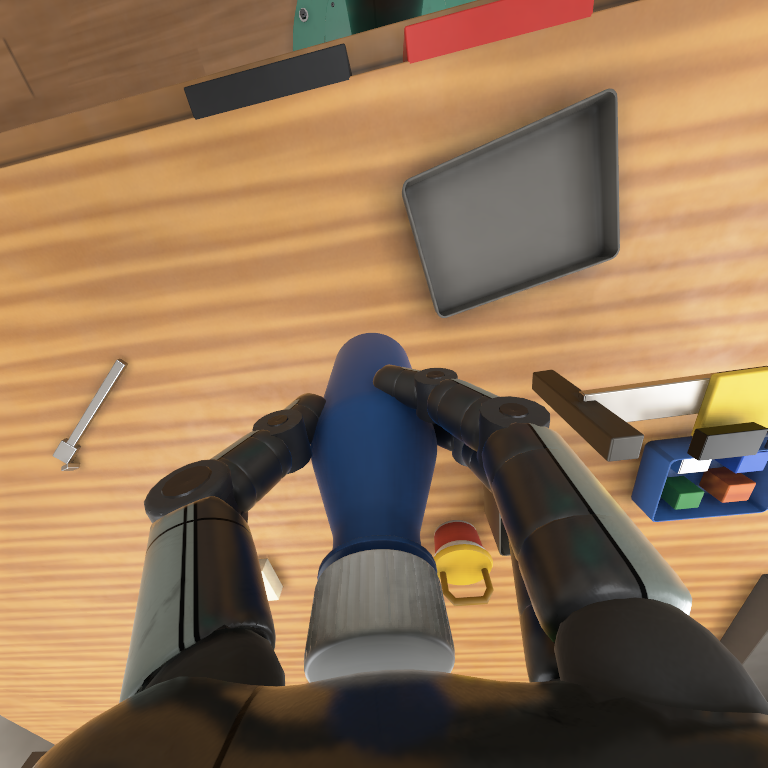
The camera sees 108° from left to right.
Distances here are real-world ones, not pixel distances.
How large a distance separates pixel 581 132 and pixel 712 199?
0.182 metres

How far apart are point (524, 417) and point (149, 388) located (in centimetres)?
56.9

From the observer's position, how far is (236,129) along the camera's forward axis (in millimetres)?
310

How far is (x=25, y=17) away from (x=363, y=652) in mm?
1714

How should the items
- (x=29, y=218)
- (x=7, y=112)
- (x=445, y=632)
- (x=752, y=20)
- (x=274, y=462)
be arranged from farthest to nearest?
(x=7, y=112)
(x=29, y=218)
(x=752, y=20)
(x=274, y=462)
(x=445, y=632)

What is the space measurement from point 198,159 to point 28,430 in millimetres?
574

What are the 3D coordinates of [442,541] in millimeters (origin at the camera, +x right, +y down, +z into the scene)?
(112, 303, 531)

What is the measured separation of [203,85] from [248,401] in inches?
15.19

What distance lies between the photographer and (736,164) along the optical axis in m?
0.310

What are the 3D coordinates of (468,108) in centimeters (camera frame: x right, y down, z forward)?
(9.1, -29.6, 29.7)

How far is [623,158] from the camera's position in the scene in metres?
0.311

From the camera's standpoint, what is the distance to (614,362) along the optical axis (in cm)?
41.2

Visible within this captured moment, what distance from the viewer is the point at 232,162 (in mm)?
323

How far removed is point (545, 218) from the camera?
0.335 m

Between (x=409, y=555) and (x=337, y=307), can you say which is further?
(x=337, y=307)

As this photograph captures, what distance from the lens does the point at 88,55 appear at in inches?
33.08

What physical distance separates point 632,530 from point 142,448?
0.676 metres

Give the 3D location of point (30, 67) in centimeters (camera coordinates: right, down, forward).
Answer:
(-109.4, -98.0, 85.5)

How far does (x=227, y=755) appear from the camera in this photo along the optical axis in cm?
2.5

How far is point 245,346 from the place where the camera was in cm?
41.8

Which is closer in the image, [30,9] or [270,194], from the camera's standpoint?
[270,194]

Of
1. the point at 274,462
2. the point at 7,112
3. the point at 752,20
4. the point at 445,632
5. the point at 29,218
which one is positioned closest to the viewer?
the point at 445,632

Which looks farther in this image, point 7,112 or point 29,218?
point 7,112
